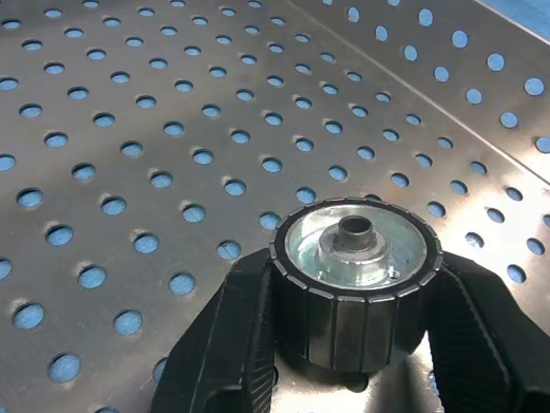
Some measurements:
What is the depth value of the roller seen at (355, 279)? 3.2 inches
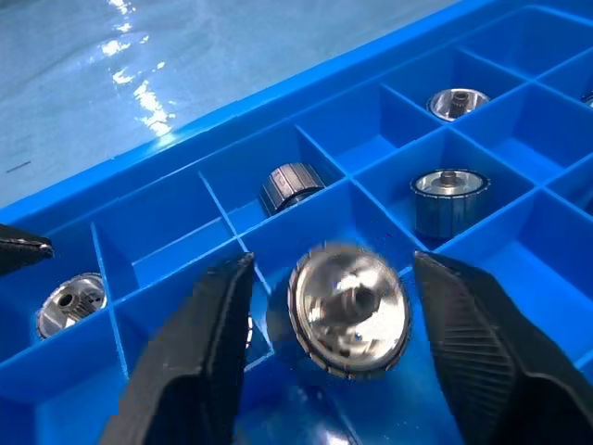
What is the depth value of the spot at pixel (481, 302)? 2.8 inches
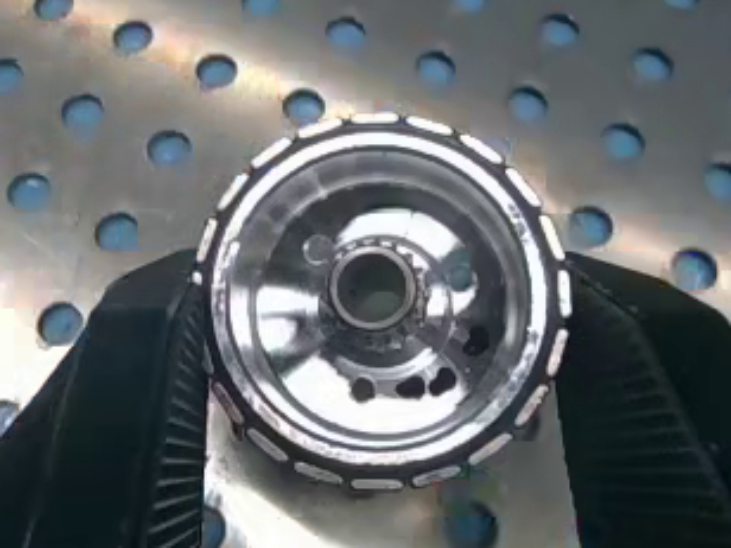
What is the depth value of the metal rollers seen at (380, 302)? 4.0 inches
